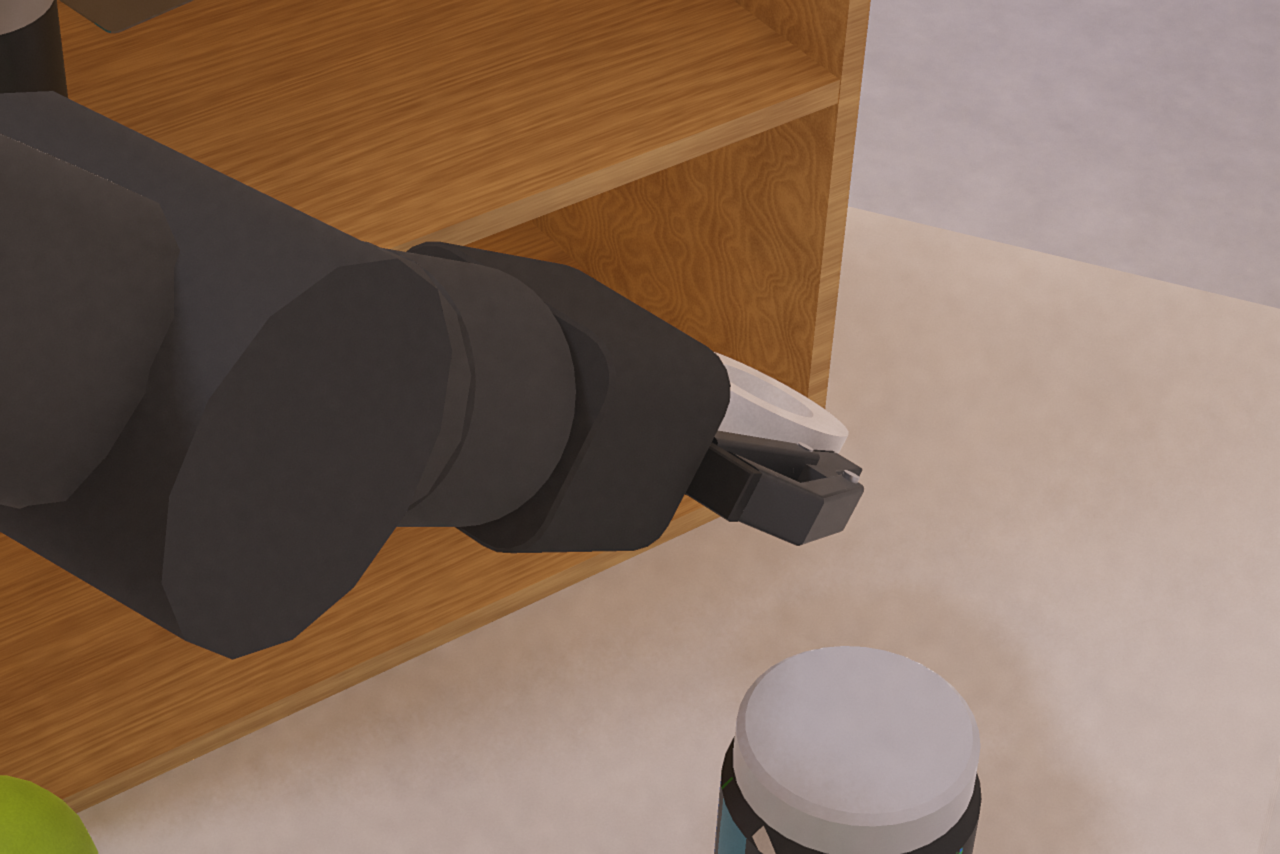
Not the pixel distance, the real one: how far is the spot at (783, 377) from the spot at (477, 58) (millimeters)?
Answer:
161 mm
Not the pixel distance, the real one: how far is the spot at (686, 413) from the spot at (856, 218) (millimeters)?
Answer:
412 mm
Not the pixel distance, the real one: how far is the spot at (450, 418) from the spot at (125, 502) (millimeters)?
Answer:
103 mm
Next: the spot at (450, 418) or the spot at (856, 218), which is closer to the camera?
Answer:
The spot at (450, 418)
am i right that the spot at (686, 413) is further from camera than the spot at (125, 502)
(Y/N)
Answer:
Y
